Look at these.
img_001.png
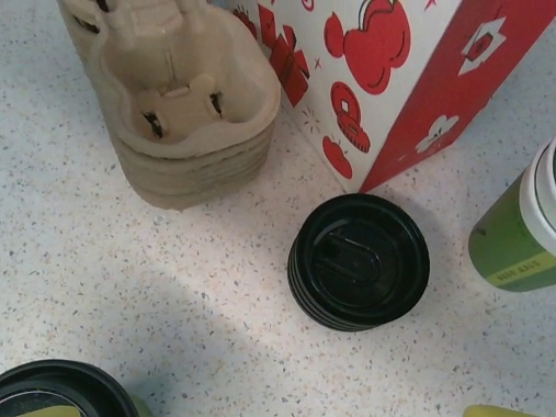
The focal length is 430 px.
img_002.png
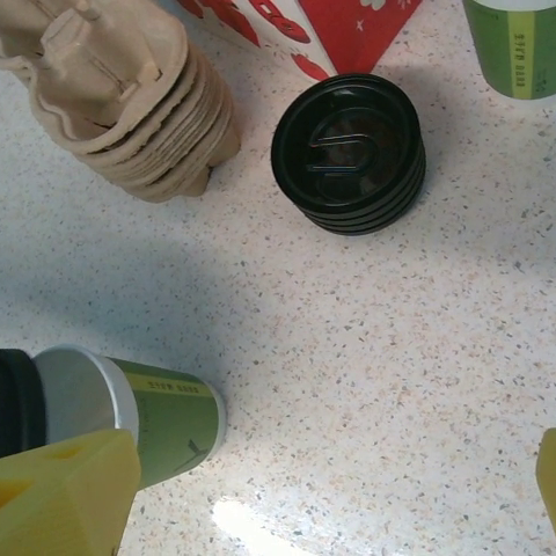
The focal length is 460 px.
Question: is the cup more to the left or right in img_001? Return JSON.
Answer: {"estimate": "right"}

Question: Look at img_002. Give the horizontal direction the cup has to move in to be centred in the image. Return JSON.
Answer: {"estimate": "right"}

